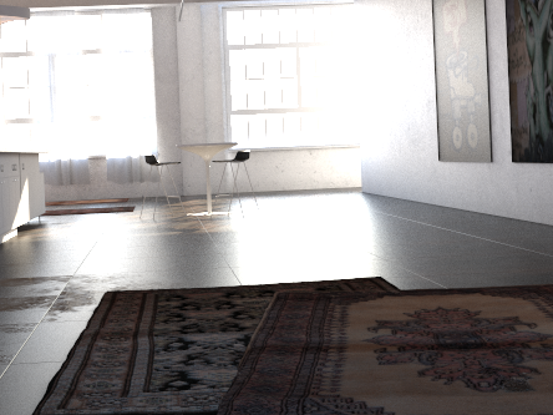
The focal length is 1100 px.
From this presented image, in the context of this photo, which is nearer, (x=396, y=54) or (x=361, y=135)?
(x=396, y=54)

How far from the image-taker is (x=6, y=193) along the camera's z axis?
11143 millimetres

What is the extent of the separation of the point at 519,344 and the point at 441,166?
33.5ft

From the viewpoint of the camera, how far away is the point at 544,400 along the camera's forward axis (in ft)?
11.0

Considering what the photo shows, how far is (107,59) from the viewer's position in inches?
854

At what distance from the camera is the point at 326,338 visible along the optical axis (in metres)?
4.58

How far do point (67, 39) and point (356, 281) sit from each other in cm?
1622

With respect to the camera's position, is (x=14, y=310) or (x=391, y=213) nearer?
(x=14, y=310)

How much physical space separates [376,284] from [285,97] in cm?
1627

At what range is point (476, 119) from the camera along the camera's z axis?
12662mm

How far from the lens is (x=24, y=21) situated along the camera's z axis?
71.0ft

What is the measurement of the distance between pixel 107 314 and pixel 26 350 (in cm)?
90

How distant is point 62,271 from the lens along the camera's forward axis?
8.03m

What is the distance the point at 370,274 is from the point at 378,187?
11.6 m

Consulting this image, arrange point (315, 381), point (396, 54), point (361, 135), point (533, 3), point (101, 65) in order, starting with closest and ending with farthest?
point (315, 381)
point (533, 3)
point (396, 54)
point (361, 135)
point (101, 65)

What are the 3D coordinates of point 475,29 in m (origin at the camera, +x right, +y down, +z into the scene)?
(2.25, -2.02, 12.51)

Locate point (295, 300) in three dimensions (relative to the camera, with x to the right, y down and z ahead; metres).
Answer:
(0.10, 0.48, 5.76)

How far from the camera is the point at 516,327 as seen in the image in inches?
183

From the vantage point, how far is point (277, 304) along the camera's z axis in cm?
565

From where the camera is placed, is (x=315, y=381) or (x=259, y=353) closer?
(x=315, y=381)

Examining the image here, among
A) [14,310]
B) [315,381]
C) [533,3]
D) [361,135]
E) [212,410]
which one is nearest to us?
[212,410]

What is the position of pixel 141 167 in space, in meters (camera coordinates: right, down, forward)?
(-2.69, -0.79, 21.80)

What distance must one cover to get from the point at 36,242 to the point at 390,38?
25.9 ft
